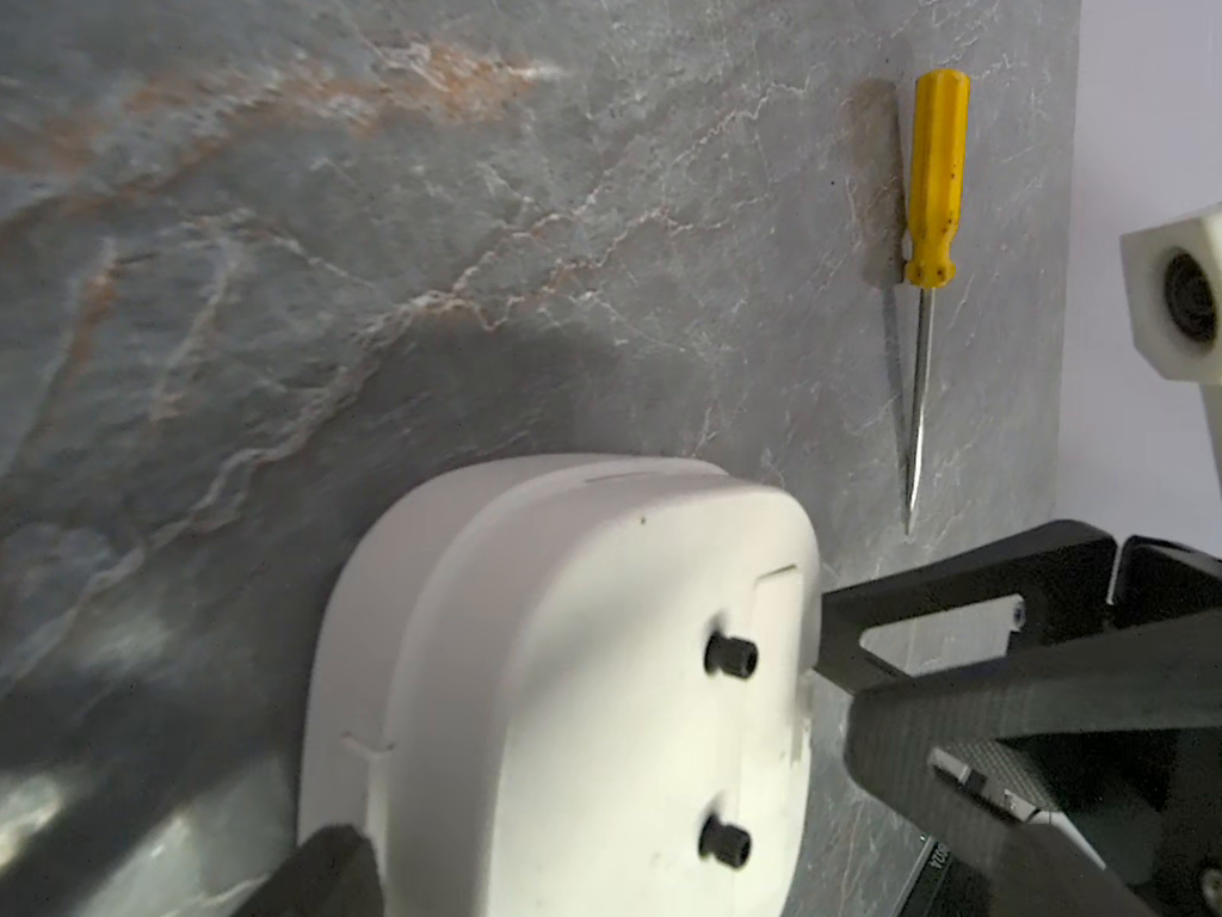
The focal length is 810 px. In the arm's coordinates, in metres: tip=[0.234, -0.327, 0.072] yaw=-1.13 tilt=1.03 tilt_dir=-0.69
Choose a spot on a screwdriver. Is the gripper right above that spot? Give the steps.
Screwdriver: pixel (934, 202)
Spot straight below the gripper: (585, 828)
Offset right in the image ~ 0.208 m
Offset up in the image ~ 0.101 m
Image right, in the arm's axes = (cos(yaw), sin(yaw)) = (cos(-1.13), sin(-1.13)) = (0.427, -0.904)
Image up, in the arm's axes = (-sin(yaw), cos(yaw)) = (0.904, 0.427)
Move = offset right * image right + offset up * image up = 0.208 * (0.427, -0.904) + 0.101 * (0.904, 0.427) = (0.180, -0.145) m
New position = tip + move = (0.234, -0.327) + (0.180, -0.145) = (0.414, -0.472) m
Distance to move = sqrt(0.180**2 + (-0.145)**2) = 0.231 m
Lined up (within 0.02 m)? 0.231 >= 0.02, so no
